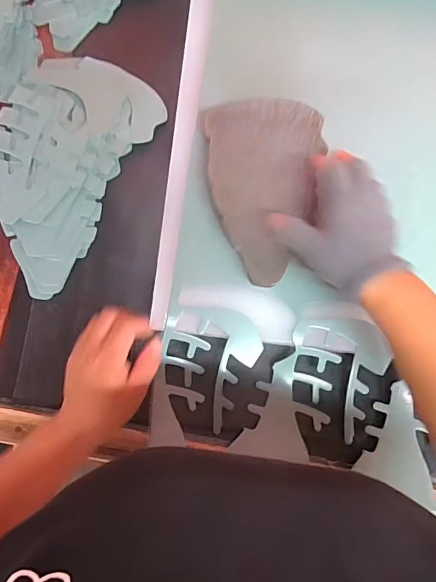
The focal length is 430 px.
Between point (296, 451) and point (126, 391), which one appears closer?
point (126, 391)

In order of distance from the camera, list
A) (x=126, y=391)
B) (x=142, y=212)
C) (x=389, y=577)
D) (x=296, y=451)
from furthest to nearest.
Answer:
(x=142, y=212) > (x=296, y=451) > (x=126, y=391) > (x=389, y=577)

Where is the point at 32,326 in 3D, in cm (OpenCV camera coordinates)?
(-19.8, 3.9, 44.8)

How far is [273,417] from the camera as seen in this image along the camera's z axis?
0.44 m

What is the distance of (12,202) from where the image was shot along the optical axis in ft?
1.49

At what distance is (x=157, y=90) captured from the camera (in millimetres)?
519

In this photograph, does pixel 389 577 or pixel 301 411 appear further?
pixel 301 411

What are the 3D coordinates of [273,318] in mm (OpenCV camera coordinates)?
(56, 30, 449)

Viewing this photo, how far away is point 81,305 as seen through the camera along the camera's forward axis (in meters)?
0.46

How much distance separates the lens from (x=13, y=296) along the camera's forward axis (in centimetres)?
45.8

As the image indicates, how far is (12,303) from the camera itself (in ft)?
1.50

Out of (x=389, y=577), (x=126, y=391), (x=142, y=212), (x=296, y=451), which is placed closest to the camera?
(x=389, y=577)

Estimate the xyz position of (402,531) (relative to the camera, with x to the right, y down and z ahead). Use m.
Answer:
(0.100, 0.131, 0.233)

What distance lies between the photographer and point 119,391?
0.36m

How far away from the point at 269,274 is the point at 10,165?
301 mm

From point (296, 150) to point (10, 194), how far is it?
304 mm

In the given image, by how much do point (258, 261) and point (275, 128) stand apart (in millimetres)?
146

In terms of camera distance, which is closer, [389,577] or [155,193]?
[389,577]

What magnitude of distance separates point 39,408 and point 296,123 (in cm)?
39.8

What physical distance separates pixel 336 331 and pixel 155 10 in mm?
430

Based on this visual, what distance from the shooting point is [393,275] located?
14.46 inches

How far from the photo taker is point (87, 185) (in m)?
0.47

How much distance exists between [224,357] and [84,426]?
0.515 ft
